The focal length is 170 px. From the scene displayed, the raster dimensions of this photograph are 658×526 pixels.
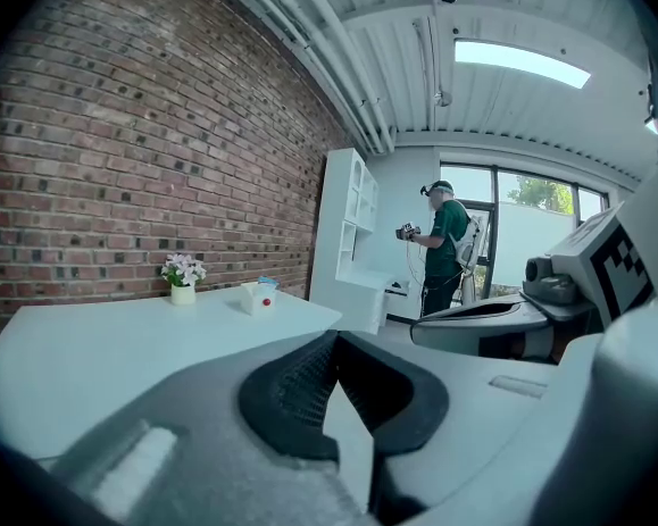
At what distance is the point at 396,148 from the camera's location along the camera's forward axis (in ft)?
7.034

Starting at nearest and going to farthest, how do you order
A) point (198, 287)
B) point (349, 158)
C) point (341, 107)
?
point (198, 287), point (349, 158), point (341, 107)

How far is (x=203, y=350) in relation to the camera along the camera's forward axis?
0.380 m

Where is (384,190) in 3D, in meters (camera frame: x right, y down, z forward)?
(0.801, -1.041, 2.260)

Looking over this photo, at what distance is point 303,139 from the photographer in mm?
1159

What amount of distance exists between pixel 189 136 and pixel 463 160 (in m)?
3.133

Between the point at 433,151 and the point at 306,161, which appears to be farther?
the point at 433,151

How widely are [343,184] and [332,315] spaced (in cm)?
106.1

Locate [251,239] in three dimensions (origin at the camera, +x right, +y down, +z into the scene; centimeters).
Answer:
(-47.0, -14.1, 98.5)

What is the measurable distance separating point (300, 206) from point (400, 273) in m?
1.637

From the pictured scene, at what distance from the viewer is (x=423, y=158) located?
2005 mm

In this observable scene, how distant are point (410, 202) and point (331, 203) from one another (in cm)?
137.1

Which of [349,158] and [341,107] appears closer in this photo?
[349,158]

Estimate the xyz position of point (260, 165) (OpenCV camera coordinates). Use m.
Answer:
(-0.419, -0.590, 0.910)

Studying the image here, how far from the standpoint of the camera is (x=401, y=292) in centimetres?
167.8

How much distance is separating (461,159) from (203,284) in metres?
3.276

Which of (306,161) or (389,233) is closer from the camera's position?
(306,161)

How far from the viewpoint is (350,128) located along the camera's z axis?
1.764 m

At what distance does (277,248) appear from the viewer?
1.193m

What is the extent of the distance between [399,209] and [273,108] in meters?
1.929

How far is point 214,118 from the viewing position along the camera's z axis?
0.583m

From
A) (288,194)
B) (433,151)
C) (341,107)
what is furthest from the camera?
(433,151)

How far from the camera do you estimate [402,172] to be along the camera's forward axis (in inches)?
84.23
